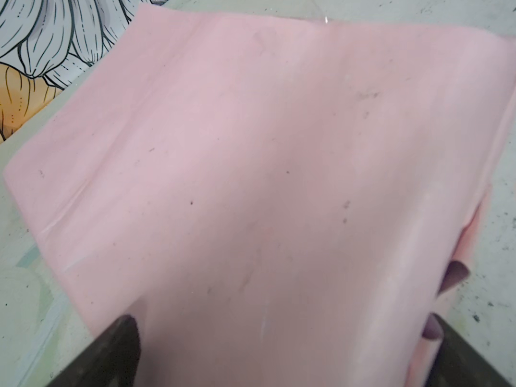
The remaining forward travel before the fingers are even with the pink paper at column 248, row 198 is 1.1 in.
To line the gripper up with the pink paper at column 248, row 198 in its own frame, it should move 0.4 in to the left and 1.0 in up.
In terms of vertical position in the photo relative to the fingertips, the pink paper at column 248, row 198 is further up.
